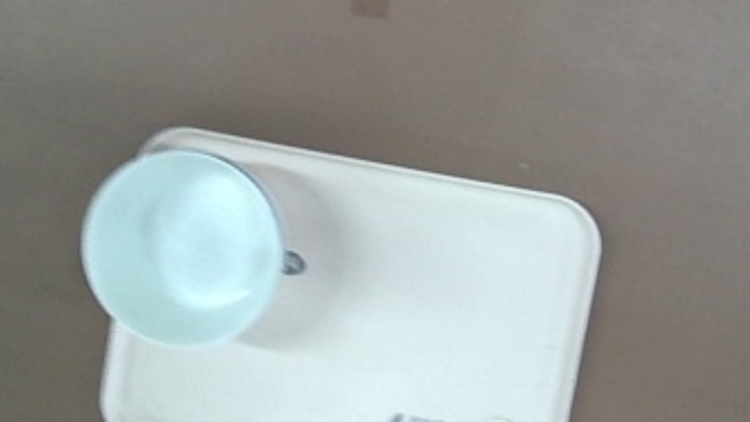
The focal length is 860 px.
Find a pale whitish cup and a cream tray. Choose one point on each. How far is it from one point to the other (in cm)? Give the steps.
Pale whitish cup: at (187, 245), depth ≈ 55.1 cm
Cream tray: at (431, 365), depth ≈ 57.0 cm
Offset in the image plane ≈ 17.6 cm
Depth offset = 57.0 − 55.1 = 1.9 cm
Total distance = √(offset in the image plane² + depth offset²) = √(17.6² + 1.9²) = 17.7 cm
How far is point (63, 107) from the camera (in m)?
0.563
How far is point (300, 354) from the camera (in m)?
0.572
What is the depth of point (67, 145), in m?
0.564
